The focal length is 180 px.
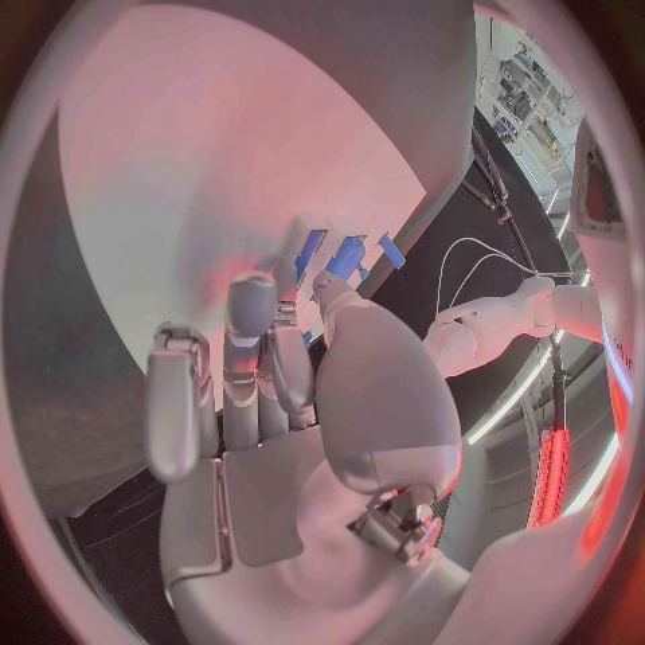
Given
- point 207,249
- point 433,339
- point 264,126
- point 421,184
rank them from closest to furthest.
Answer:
point 264,126, point 207,249, point 421,184, point 433,339

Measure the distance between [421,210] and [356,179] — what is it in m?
0.30

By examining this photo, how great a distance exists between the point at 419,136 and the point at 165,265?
0.696 feet

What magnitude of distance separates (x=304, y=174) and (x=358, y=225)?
0.319 ft

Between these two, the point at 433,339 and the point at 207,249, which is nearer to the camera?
the point at 207,249

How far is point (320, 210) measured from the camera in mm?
115

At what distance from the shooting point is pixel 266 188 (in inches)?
2.97

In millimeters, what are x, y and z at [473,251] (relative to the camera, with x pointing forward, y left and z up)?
(506, -588, 210)

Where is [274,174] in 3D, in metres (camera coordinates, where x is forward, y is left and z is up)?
(0.072, 0.019, 0.055)

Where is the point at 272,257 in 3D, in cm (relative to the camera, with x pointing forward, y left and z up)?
(11.6, 2.9, 3.4)

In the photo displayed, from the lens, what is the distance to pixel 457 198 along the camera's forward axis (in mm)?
490

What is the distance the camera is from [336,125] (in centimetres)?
7.1

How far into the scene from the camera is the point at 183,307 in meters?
0.09

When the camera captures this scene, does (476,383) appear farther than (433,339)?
Yes

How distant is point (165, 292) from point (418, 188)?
0.998 feet

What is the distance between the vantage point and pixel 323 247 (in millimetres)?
129

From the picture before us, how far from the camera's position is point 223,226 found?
0.241ft

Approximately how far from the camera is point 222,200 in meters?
0.06

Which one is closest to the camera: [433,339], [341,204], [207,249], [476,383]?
[207,249]

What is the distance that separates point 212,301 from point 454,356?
37.7 centimetres

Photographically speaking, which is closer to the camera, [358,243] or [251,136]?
[251,136]

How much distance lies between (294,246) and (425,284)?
0.72m

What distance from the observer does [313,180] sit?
9.1cm
